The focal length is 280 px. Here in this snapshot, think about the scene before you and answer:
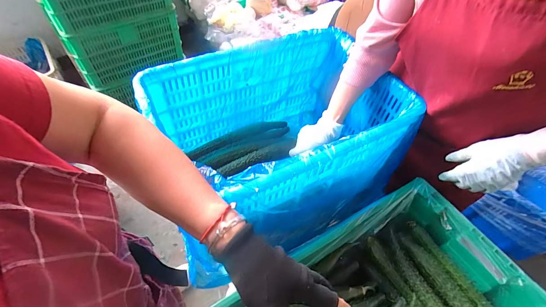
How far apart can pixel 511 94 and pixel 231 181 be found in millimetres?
437

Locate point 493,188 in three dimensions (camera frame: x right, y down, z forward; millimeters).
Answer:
(396, 63, 494)

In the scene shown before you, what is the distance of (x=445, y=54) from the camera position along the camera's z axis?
0.448 metres

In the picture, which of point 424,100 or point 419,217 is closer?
point 424,100

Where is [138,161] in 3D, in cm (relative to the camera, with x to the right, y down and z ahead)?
(-13.3, 0.8, 27.1)

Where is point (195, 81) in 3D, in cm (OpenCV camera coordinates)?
(-17.2, -16.1, 61.5)

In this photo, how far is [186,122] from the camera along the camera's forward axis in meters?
0.693

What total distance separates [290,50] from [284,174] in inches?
14.92

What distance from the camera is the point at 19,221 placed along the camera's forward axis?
158mm

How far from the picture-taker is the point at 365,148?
530mm

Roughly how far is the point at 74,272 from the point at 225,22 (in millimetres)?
1631

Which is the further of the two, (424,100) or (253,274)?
(424,100)

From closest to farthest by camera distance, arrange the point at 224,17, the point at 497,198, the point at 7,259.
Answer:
the point at 7,259 → the point at 497,198 → the point at 224,17

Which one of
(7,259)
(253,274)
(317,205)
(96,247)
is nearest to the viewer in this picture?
(7,259)

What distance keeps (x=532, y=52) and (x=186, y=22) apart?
1877mm

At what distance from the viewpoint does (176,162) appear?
0.283m

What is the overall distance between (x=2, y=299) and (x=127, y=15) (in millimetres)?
1160

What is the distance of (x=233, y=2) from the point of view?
4.935ft

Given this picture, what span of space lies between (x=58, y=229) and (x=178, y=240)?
3.724 feet

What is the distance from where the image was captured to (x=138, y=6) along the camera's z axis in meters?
1.041

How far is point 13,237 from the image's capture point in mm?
153

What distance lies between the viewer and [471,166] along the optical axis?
490 millimetres

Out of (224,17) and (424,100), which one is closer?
(424,100)
